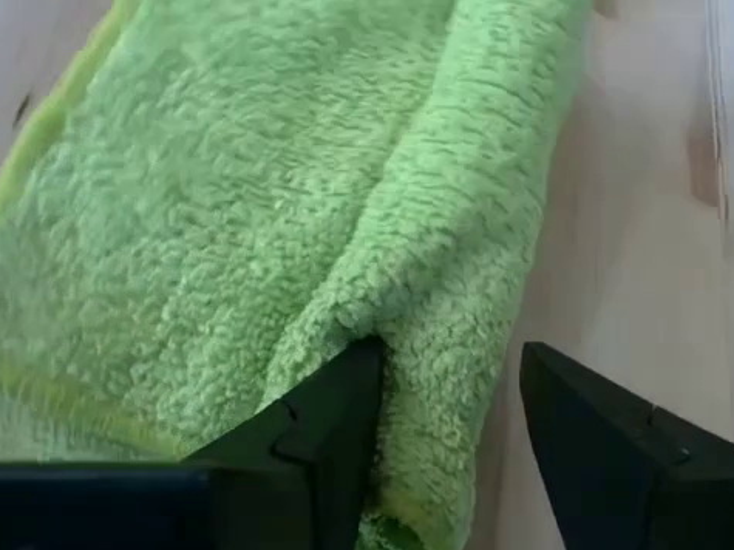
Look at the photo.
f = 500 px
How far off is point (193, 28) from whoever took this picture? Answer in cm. approx. 12.3 cm
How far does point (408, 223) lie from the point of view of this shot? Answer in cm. approx. 10.2 cm
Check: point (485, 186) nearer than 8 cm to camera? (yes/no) no
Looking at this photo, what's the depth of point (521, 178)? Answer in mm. approx. 107 mm
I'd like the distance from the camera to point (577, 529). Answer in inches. approx. 3.0 in
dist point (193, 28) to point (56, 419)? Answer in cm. approx. 9.2 cm
